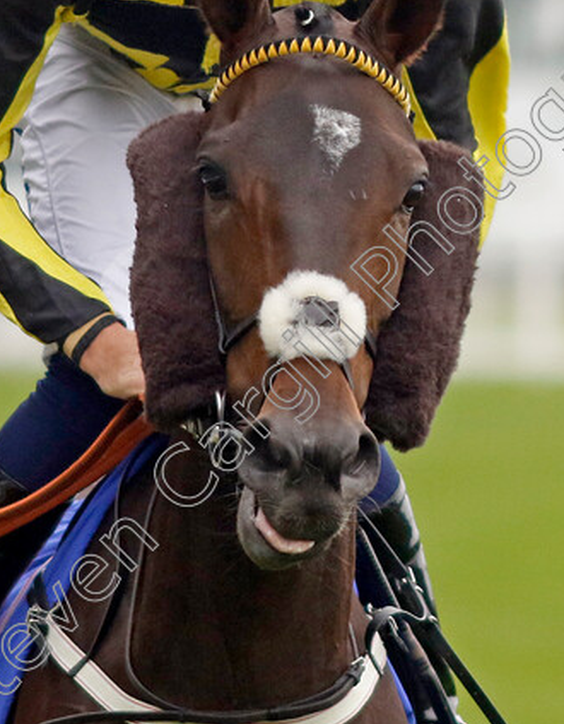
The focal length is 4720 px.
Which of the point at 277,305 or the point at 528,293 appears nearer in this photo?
the point at 277,305

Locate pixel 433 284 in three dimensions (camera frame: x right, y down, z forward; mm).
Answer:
(222, -113, 6931)

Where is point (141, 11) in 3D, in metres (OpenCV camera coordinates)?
(-0.25, -0.63, 8.43)

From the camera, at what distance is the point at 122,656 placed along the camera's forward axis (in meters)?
7.55

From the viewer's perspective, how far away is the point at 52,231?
29.2ft

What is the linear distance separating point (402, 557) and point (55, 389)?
2.52 feet

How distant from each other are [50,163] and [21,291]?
1.13m

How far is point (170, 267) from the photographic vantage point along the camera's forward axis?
6.90m

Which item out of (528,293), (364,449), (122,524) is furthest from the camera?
(528,293)

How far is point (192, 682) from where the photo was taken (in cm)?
736

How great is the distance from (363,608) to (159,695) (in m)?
0.78

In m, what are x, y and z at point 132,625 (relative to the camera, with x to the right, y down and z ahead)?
(-0.24, 0.42, 7.57)

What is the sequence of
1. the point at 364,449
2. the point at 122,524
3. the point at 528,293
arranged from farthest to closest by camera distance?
1. the point at 528,293
2. the point at 122,524
3. the point at 364,449

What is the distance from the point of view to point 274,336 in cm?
648

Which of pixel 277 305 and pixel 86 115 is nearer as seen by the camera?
pixel 277 305

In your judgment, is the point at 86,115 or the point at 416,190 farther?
the point at 86,115

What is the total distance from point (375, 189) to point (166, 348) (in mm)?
430

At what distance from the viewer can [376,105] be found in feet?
22.7

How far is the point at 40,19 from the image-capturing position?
26.8 feet

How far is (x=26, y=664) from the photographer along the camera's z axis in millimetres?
7863

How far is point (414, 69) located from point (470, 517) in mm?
19065

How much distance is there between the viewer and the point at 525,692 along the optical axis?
768 inches

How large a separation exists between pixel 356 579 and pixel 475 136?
0.83 metres
